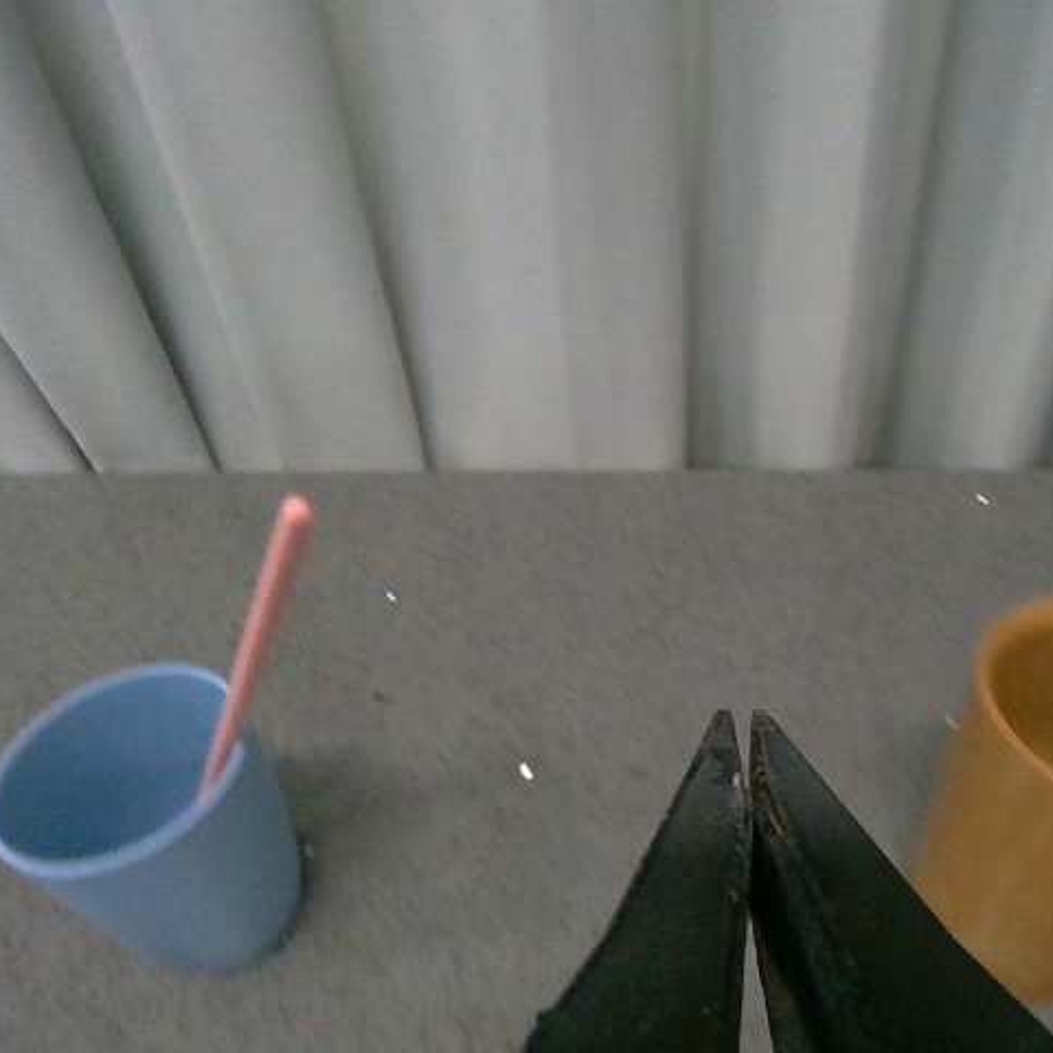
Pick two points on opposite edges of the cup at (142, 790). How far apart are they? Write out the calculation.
Physical size ≈ 11.0 cm
Edges: (35, 719), (298, 894)
Apparent size = √((298 − 35)² + (894 − 719)²) = 316 px
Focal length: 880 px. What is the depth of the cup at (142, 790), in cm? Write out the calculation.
Depth = focal length × physical size ÷ apparent size = 880 × 11.0 ÷ 316 = 30.6 cm
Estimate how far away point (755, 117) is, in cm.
45.9
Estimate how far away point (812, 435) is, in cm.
56.1
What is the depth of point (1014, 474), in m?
0.56
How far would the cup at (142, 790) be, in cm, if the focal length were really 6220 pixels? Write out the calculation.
Depth = focal length × physical size ÷ apparent size = 6220 × 11.0 ÷ 316 = 216.5 cm
